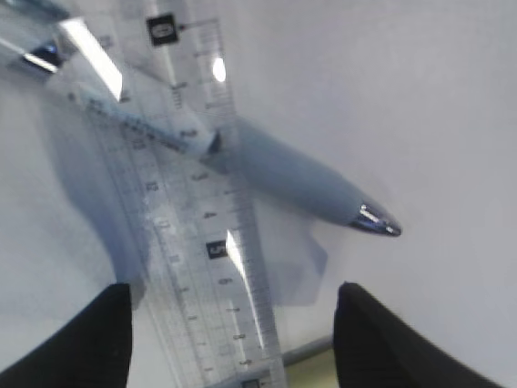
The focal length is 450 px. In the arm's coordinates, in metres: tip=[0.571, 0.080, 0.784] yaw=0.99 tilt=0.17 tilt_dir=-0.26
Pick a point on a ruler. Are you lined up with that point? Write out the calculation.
Ruler: at (187, 210)
Where the gripper would land: (234, 307)
Offset right in the image ≈ -0.012 m
Offset up in the image ≈ 0.033 m
Image right, in the arm's axes = (cos(yaw), sin(yaw)) = (cos(0.99), sin(0.99)) = (0.549, 0.836)
Image up, in the arm's axes = (-sin(yaw), cos(yaw)) = (-0.836, 0.549)
Move = offset right · image right + offset up · image up = -0.012 · (0.549, 0.836) + 0.033 · (-0.836, 0.549) = (-0.034, 0.008) m
Target = tip + move = (0.571, 0.080) + (-0.034, 0.008) = (0.537, 0.088) m
Distance to move = √((-0.034)² + 0.008²) = 0.035 m
Lined up (within 0.02 m)? 0.035 ≥ 0.02, so no
